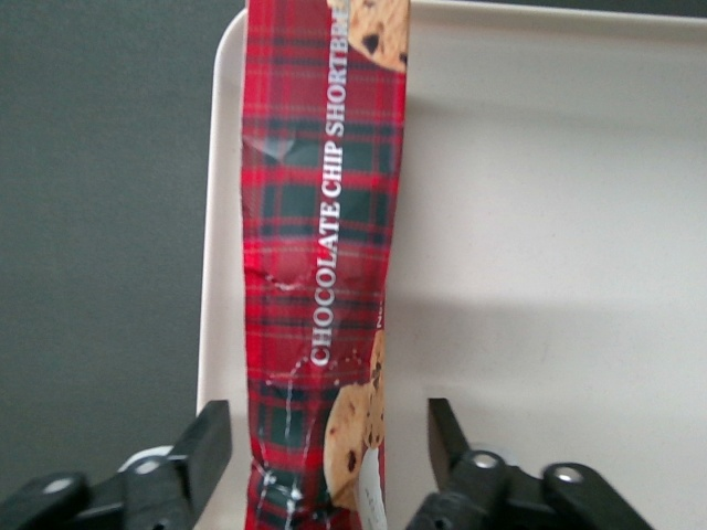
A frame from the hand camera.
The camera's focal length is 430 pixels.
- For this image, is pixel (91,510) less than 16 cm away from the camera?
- yes
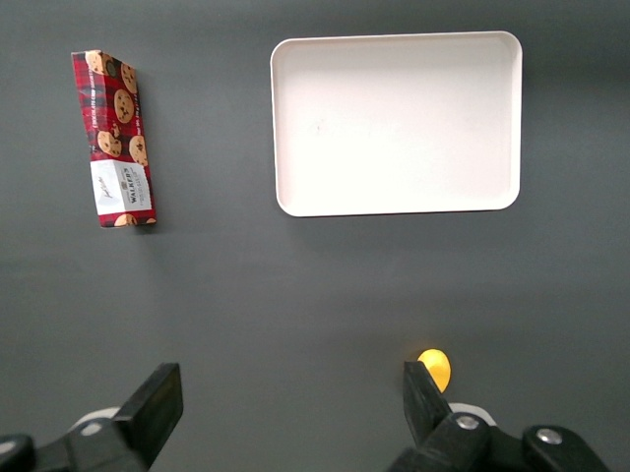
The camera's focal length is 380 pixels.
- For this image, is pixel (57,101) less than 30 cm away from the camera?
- no
